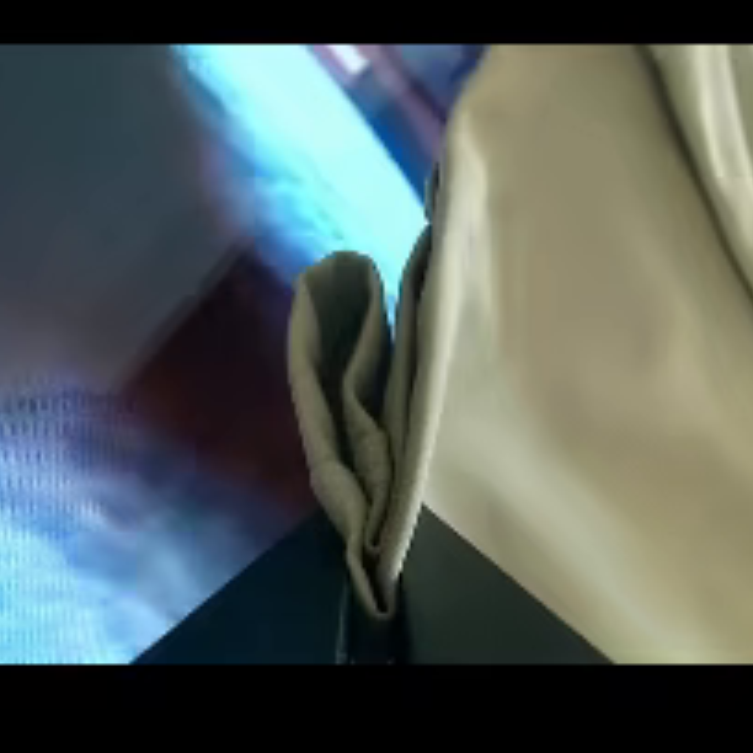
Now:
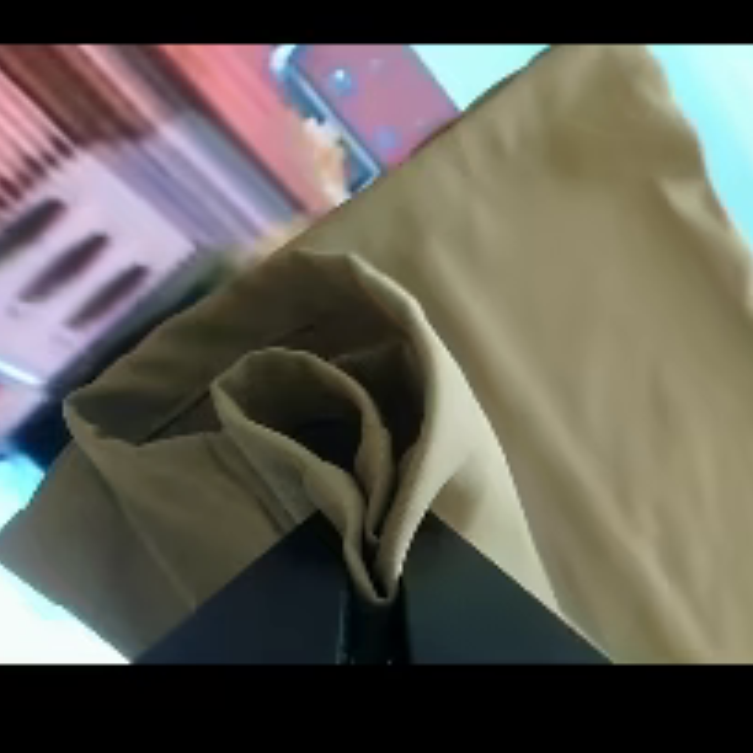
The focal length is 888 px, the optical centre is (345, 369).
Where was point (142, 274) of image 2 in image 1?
out of view
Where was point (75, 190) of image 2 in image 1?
out of view
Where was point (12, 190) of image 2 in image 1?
out of view
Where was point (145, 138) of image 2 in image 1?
out of view
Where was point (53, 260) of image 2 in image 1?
out of view
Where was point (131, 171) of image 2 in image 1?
out of view
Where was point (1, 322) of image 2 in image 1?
out of view
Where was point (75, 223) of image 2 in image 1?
out of view
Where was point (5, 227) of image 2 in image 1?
out of view
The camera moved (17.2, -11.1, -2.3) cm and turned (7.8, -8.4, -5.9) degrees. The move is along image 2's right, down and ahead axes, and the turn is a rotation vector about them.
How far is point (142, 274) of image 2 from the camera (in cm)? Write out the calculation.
In image 1: out of view, so can't triangulate
Depth ≈ 24.8 cm
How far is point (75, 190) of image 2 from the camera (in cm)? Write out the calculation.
In image 1: out of view, so can't triangulate
Depth ≈ 24.1 cm
